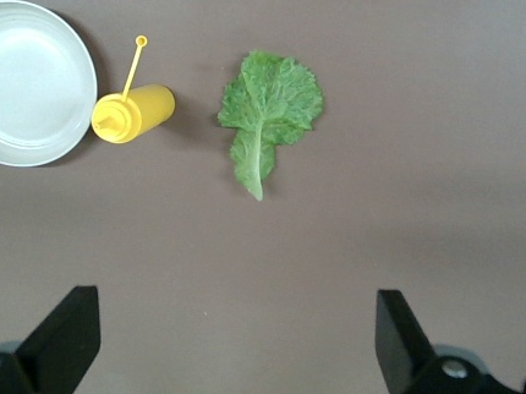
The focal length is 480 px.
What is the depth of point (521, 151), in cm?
58.3
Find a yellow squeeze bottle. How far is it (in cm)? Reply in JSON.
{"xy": [127, 114], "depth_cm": 43.6}
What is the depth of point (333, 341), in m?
0.632
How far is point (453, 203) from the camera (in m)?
0.596
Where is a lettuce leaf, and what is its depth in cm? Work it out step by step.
Pixel: (274, 100)
Edge pixels: (232, 158), (299, 63)
Size in the image = sqrt((299 - 232)**2 + (158 - 63)**2) = 116 px
Physical size ~ 14.0 cm
Distance from the camera = focal length * physical size / size in the image = 480 * 14.0 / 116 = 57.9 cm
